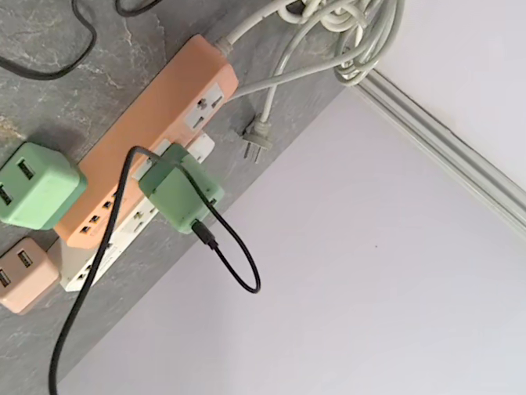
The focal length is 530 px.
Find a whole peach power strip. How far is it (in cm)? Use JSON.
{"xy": [172, 109], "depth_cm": 35.1}
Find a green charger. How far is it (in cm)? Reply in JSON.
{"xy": [167, 187], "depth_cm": 36.2}
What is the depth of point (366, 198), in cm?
82.5
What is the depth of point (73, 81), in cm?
29.2
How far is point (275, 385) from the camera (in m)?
0.767
